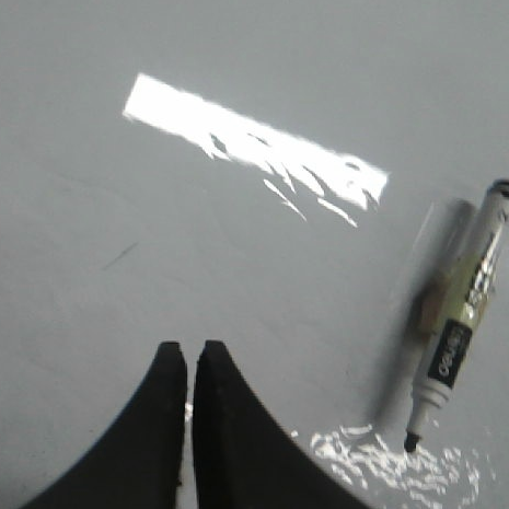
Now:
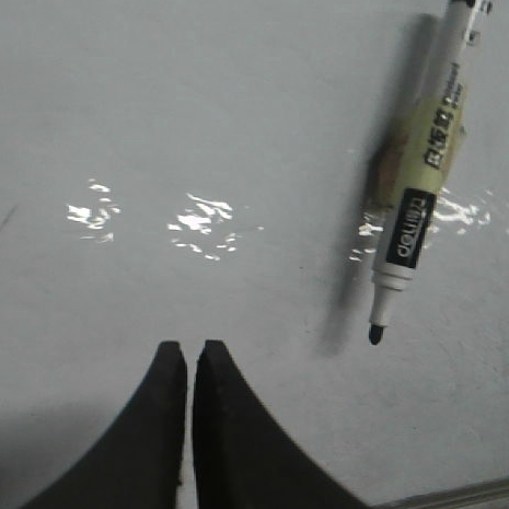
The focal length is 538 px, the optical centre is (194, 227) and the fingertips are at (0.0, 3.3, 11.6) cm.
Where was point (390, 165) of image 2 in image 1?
[433, 302]
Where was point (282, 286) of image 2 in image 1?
[329, 384]
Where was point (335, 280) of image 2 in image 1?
[374, 394]
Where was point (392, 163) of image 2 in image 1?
[435, 300]
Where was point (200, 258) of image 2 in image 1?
[265, 334]
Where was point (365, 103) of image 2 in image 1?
[415, 251]
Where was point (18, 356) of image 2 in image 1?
[98, 370]
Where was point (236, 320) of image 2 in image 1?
[285, 402]
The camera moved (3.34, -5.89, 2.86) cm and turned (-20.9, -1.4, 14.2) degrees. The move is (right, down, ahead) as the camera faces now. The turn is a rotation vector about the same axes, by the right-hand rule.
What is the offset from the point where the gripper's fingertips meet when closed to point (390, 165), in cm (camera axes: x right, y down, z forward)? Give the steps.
Match in image 1: (433, 302)
Lens distortion: small
Corrected for the turn = (433, 302) rotated by (20.9, 1.4, -14.2) degrees = (445, 38)
Shift in y = 38 - 165 = -127 px
Pixels from centre = 38 - 227 = -189 px
Depth = (focal length * move down - pixels from centre * move ahead) / shift = (538 * (-5.89) - (-189) * 2.86) / (-127) = (-3168.82 - (-540.54)) / (-127) = -2628.28 / (-127) = 20.7 cm
Right of the camera = (x - centre x) * depth / focal length = (390 - 194) * 20.7 / 538 = 7.5 cm
Down from the camera = (y - centre y) * depth / focal length = (165 - 227) * 20.7 / 538 = -2.4 cm
Offset = (right, down, depth) - fingertips = (7.5, -2.4, 20.7) - (0.0, 3.3, 11.6) = (7.5, -5.7, 9.1) cm
Is that point where the fingertips would close? no
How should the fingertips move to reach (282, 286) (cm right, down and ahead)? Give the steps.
Match in image 1: (329, 384)
Lens distortion: small
Corrected for the turn = (329, 384) rotated by (20.9, 1.4, -14.2) degrees = (349, 147)
Shift in y = 147 - 286 = -139 px
Pixels from centre = 147 - 227 = -80 px
Depth = (focal length * move down - pixels from centre * move ahead) / shift = (538 * (-5.89) - (-80) * 2.86) / (-139) = (-3168.82 - (-228.8)) / (-139) = -2940.02 / (-139) = 21.2 cm
Right of the camera = (x - centre x) * depth / focal length = (282 - 194) * 21.2 / 538 = 3.5 cm
Down from the camera = (y - centre y) * depth / focal length = (286 - 227) * 21.2 / 538 = 2.3 cm
Offset = (right, down, depth) - fingertips = (3.5, 2.3, 21.2) - (0.0, 3.3, 11.6) = (3.5, -1.0, 9.6) cm
Is that point where the fingertips would close? no
